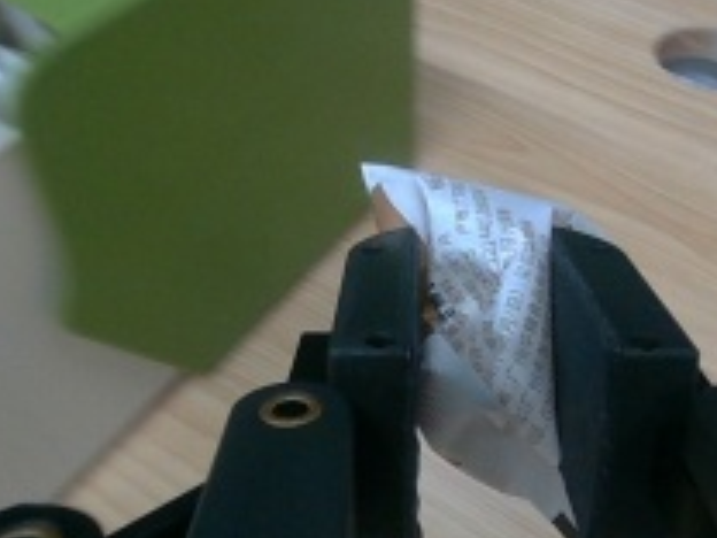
<question>distance from camera to the surface at (525, 405)?
(1) 3.6 inches
(2) 6.5 inches</question>
<answer>1</answer>
<question>Answer this for the image: the surface at (608, 353) closer to the camera than the surface at (598, 63)?
(1) Yes
(2) No</question>
<answer>1</answer>
<question>What's the depth to the surface at (484, 29)?
(1) 24.8 inches
(2) 14.1 inches
(3) 8.0 inches</question>
<answer>2</answer>
<question>For this photo, is the surface at (515, 39) or the surface at (263, 160) closer to the camera?
(1) the surface at (263, 160)
(2) the surface at (515, 39)</question>
<answer>1</answer>
